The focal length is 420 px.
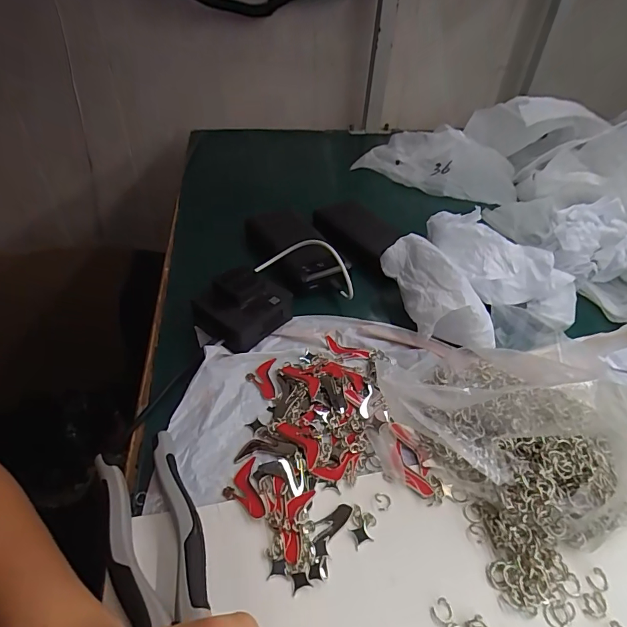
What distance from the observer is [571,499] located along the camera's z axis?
276 millimetres

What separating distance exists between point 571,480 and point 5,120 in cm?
112.0

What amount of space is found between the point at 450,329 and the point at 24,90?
943 millimetres

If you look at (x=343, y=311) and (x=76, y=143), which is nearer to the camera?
(x=343, y=311)

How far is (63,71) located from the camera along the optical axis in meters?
0.78

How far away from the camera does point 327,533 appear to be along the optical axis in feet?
0.92

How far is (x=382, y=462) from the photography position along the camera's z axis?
32.1 centimetres

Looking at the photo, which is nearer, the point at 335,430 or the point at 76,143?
the point at 335,430

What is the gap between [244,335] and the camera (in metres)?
0.39

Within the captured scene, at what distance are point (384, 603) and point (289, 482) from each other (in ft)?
0.31

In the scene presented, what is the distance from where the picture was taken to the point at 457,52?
0.95 meters

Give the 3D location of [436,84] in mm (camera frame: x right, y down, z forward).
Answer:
(293, -546, 1001)

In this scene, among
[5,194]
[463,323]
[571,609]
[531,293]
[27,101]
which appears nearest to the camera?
[571,609]

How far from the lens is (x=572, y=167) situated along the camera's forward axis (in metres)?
0.67

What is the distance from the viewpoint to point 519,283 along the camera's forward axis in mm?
434

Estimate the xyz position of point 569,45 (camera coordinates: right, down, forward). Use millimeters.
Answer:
(518, -541, 849)

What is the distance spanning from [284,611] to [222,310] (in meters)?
0.24

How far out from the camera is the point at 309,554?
269mm

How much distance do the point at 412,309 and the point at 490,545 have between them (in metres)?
0.21

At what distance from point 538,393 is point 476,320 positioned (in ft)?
0.26

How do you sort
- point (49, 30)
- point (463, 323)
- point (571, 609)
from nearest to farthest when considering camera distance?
point (571, 609)
point (463, 323)
point (49, 30)

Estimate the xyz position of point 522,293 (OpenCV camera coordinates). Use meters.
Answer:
(0.218, -0.021, 0.437)
